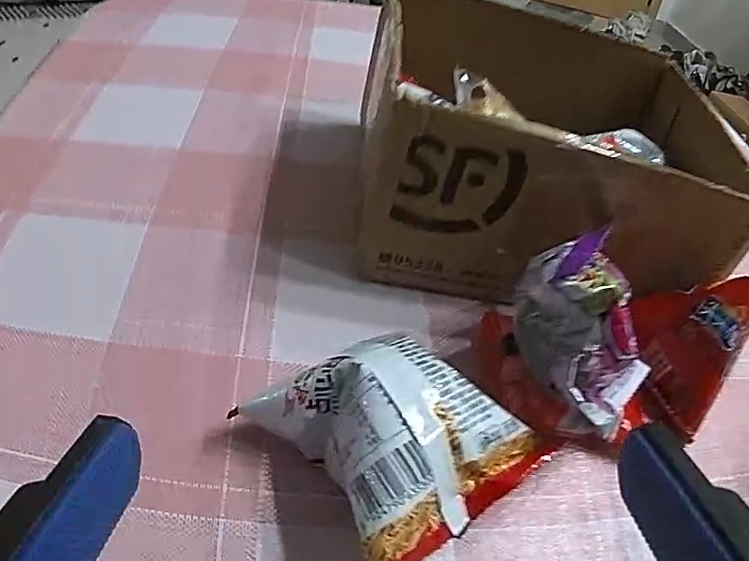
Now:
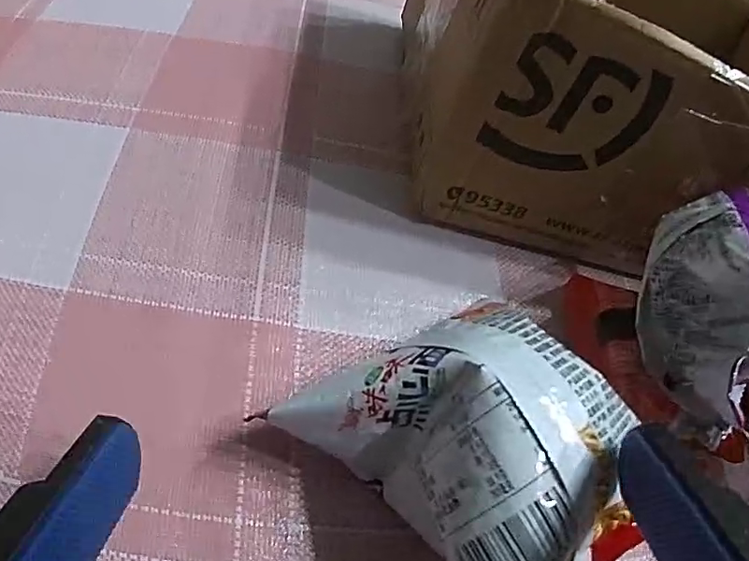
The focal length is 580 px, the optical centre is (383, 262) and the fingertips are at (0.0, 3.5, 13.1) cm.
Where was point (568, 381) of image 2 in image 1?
[425, 373]
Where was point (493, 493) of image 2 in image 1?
[368, 443]
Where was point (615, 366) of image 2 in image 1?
[505, 374]
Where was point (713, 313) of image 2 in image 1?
[567, 326]
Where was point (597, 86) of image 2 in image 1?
[469, 168]
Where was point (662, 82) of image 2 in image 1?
[518, 158]
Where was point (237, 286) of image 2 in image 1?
[227, 333]
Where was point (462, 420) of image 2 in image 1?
[351, 395]
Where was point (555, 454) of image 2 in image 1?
[414, 421]
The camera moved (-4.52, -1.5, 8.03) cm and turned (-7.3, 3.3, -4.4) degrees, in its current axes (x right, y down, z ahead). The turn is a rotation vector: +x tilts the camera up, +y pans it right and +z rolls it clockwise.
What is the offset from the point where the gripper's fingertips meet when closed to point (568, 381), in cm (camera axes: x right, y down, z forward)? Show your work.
In image 1: (425, 373)
Lens distortion: small
Corrected for the turn = (425, 373) rotated by (7.3, -3.3, 4.4) degrees = (385, 299)
Parallax in x = 385 - 568 = -183 px
Pixels from centre = 385 - 383 = 2 px
Depth = (focal length * move right - pixels from centre * move ahead) / parallax = (580 * (-4.52) - 2 * 8.03) / (-183) = (-2621.6 - 16.06) / (-183) = -2637.66 / (-183) = 14.4 cm
Right of the camera ≈ 4.8 cm
Down from the camera ≈ 3.1 cm
From the fingertips = (right, down, depth) - fingertips = (4.8, 3.1, 14.4) - (0.0, 3.5, 13.1) = (4.8, -0.4, 1.3) cm
Would closing now pinch that exact spot? maybe
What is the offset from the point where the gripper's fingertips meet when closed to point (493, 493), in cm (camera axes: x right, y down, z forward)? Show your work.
In image 1: (368, 443)
Lens distortion: large, but it mostly cancels out here
Corrected for the turn = (368, 443) rotated by (7.3, -3.3, 4.4) degrees = (325, 362)
Parallax in x = 325 - 493 = -168 px
Pixels from centre = 325 - 383 = -58 px
Depth = (focal length * move right - pixels from centre * move ahead) / parallax = (580 * (-4.52) - (-58) * 8.03) / (-168) = (-2621.6 - (-465.74)) / (-168) = -2155.86 / (-168) = 12.8 cm
Right of the camera ≈ 2.6 cm
Down from the camera ≈ 5.5 cm
From the fingertips = (right, down, depth) - fingertips = (2.6, 5.5, 12.8) - (0.0, 3.5, 13.1) = (2.6, 2.0, -0.3) cm
Would closing now pinch that exact spot? no
